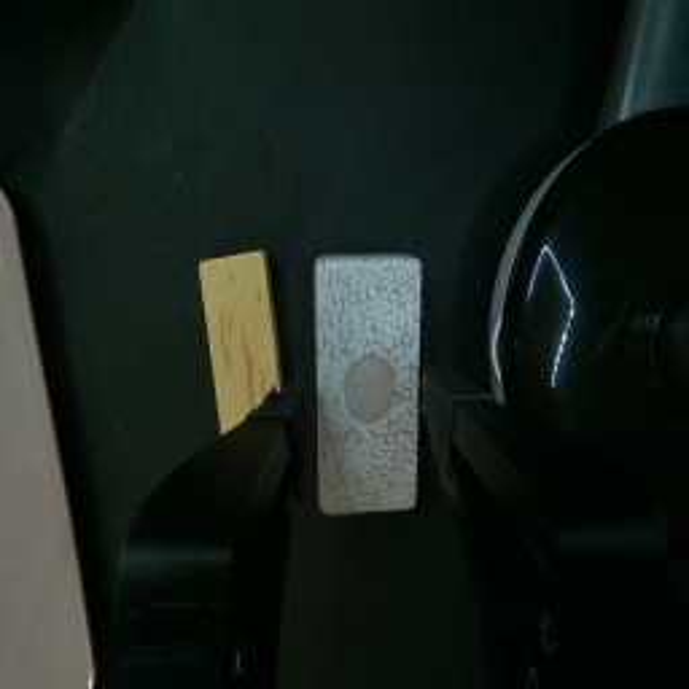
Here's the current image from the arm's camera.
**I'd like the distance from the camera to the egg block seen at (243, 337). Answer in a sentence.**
It's roughly 16 cm from the lens.

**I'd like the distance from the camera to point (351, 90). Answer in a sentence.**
It's roughly 16 cm from the lens.

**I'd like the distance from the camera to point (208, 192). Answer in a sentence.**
It's roughly 16 cm from the lens.

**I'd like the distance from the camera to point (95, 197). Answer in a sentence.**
It's roughly 16 cm from the lens.

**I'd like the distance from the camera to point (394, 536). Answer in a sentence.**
It's roughly 17 cm from the lens.

